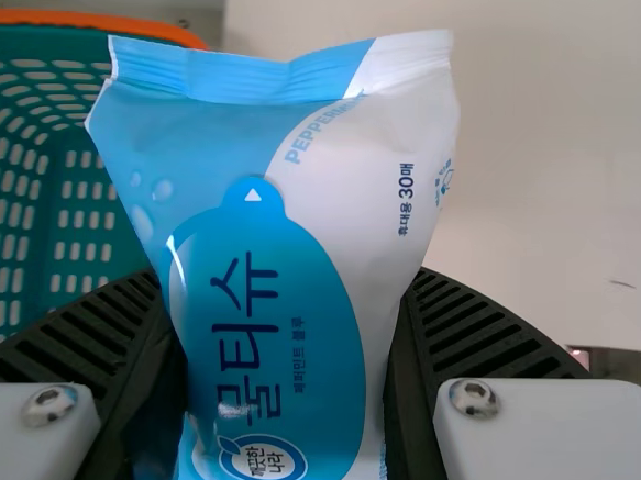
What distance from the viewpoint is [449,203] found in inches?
14.92

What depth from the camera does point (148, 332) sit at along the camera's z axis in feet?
0.29

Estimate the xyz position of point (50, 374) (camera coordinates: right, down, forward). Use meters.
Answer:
(-0.048, 0.024, 0.076)

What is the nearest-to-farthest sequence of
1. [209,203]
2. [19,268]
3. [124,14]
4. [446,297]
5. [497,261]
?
[209,203], [446,297], [497,261], [19,268], [124,14]

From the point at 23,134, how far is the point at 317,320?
1.611 feet

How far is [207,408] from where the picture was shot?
94 millimetres

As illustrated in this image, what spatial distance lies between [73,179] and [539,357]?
0.54 meters

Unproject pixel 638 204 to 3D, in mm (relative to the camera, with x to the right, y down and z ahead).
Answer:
(289, -32, 386)

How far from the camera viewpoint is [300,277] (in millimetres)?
85

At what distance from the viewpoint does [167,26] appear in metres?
0.34

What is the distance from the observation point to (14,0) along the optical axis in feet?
1.60

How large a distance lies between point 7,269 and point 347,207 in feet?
1.58

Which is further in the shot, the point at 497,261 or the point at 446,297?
the point at 497,261

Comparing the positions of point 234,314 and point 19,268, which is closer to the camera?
point 234,314

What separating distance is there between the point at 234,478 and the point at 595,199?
403mm

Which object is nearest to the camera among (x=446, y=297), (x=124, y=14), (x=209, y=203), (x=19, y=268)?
(x=209, y=203)

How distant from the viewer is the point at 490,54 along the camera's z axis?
395 mm

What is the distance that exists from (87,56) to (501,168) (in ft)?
1.24

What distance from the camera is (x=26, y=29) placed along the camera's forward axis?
1.091 feet

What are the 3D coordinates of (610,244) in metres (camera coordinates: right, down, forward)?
(0.260, 0.004, 0.381)

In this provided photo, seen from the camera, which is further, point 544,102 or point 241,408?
point 544,102

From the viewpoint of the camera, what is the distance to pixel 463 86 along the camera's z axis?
0.39 metres

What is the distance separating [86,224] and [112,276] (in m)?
0.07
